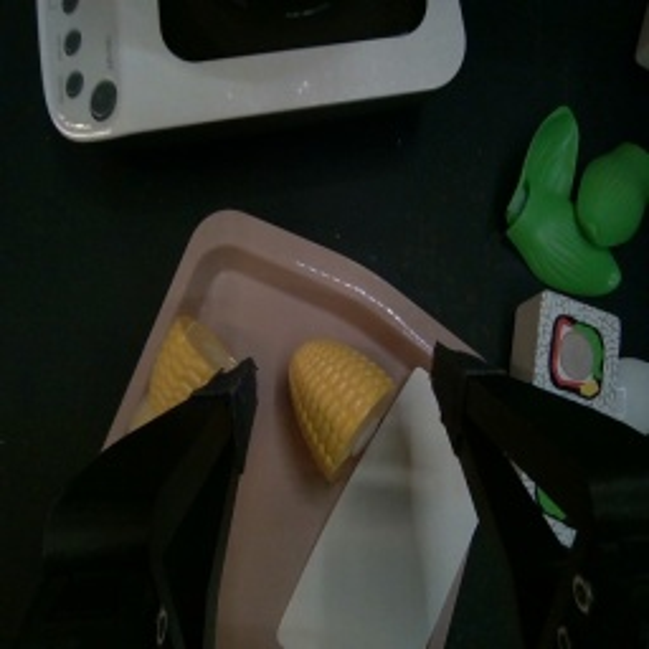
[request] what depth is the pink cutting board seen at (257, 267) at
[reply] 6.7 in
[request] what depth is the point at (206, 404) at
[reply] 4.2 in
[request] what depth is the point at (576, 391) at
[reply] 6.4 in
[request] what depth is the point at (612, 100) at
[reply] 8.4 in
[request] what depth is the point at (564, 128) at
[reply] 7.5 in
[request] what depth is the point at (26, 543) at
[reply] 5.9 in
